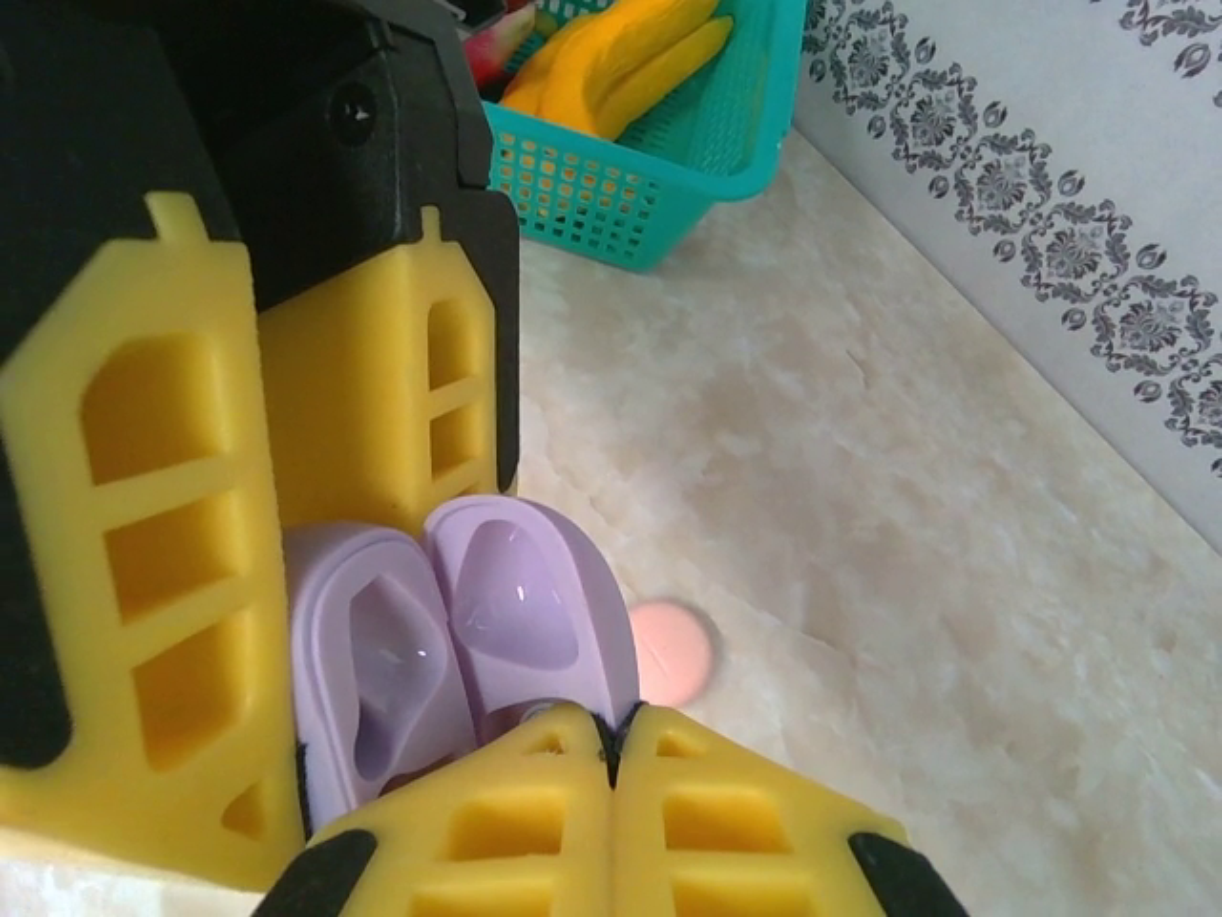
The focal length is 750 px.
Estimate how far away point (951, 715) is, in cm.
36.9
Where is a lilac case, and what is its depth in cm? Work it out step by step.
Pixel: (379, 698)
Opposite edges: (354, 524), (392, 777)
Apparent size = √((392 - 354)² + (777 - 524)²) = 256 px
Actual size ≈ 2.6 cm
Depth = focal length × actual size / apparent size = 750 × 2.6 / 256 = 7.6 cm
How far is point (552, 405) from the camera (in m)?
0.399
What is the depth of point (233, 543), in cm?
6.2
